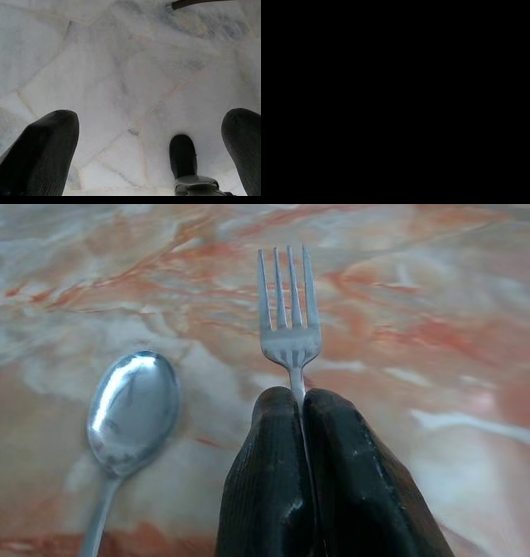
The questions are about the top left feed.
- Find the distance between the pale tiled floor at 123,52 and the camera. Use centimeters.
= 68.3
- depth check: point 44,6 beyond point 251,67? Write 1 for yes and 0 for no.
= 1
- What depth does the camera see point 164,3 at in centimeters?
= 67.7
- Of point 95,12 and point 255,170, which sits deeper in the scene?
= point 95,12
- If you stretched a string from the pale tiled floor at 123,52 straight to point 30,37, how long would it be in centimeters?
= 29.8
